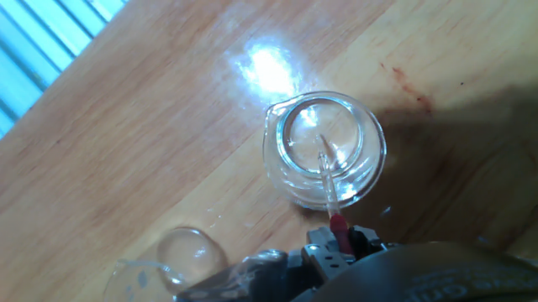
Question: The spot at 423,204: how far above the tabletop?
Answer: Its height is 0.0 cm.

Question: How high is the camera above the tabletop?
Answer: The camera is at 35.0 cm.

